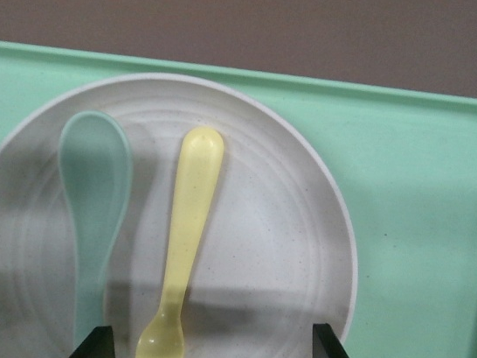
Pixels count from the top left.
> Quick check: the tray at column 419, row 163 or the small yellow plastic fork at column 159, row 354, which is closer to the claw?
The small yellow plastic fork
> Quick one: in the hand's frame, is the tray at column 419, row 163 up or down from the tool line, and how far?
Up: 8.1 cm
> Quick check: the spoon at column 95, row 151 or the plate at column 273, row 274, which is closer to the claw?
The plate
